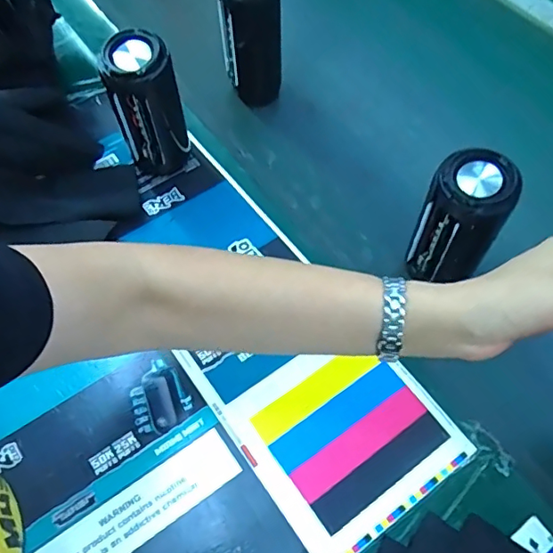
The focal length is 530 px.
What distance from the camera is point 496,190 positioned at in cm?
40.2

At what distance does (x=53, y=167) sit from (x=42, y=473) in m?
0.283

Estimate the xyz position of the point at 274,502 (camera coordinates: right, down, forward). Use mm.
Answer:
(-2, 172, 401)

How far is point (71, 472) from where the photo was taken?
0.405m

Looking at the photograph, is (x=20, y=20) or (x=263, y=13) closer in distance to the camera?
(x=20, y=20)

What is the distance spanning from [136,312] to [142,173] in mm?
267

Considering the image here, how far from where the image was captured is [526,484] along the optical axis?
0.423m

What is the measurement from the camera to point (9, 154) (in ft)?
1.587

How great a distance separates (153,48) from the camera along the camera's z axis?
1.477 ft

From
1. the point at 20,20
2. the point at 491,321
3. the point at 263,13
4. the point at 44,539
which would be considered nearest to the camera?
the point at 491,321

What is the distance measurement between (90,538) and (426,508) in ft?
0.823

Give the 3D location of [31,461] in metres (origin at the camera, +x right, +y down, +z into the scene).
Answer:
(-0.192, 0.145, 0.406)

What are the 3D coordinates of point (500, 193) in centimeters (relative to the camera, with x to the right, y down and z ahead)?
(16.6, -6.1, 40.0)

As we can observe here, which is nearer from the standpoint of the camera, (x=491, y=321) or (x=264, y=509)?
(x=491, y=321)

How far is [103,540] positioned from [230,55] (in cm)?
49.2

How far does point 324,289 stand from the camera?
0.337 metres

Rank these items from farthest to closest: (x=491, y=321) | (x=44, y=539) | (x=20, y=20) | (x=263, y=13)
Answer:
(x=263, y=13) → (x=20, y=20) → (x=44, y=539) → (x=491, y=321)

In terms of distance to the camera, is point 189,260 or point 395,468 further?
point 395,468

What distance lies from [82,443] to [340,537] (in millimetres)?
213

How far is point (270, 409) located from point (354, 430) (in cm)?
7.1

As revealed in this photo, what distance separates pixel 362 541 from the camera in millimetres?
392

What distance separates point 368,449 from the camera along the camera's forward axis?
42.6 centimetres

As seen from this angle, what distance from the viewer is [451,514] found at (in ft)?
1.327
